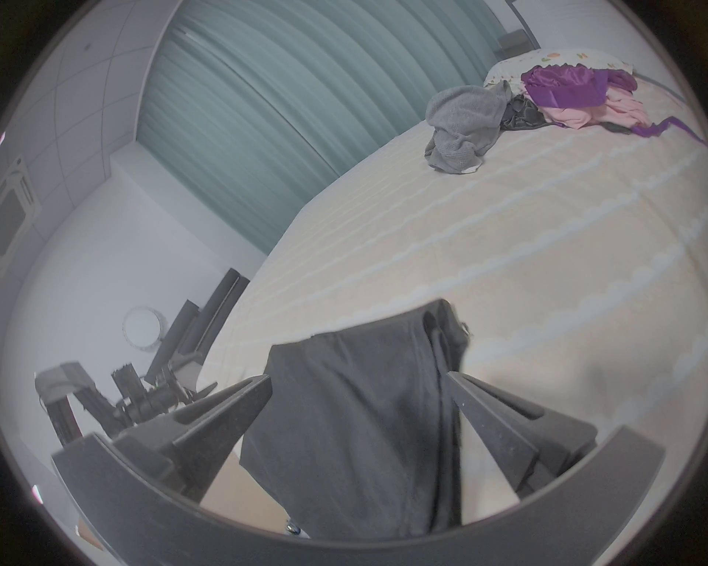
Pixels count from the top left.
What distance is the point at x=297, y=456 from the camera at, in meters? 0.147 meters
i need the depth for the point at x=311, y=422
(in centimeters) 16.7 centimeters
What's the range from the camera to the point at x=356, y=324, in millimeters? 231 millimeters
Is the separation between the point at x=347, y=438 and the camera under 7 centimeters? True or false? false
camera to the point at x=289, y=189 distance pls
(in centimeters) 170.2 centimeters
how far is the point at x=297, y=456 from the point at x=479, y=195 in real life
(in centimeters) 37.3 centimeters
